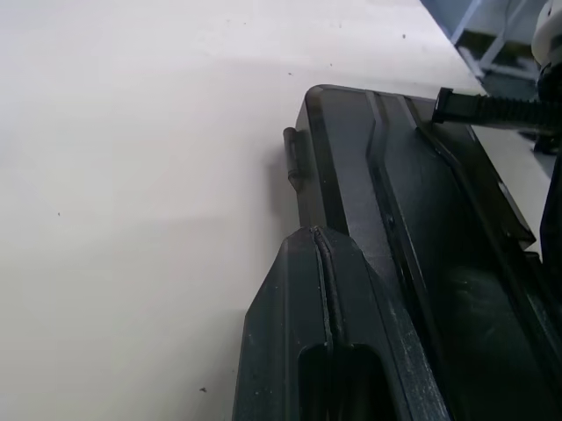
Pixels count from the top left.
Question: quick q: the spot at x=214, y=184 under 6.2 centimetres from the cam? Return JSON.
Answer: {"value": false}

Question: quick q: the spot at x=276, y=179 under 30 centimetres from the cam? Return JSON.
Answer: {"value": true}

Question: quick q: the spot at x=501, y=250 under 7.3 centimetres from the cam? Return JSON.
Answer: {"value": false}

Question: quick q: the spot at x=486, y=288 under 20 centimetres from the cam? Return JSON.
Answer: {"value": true}

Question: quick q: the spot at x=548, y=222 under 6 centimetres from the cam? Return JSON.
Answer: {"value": false}

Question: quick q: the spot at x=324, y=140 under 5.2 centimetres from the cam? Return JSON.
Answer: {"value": false}

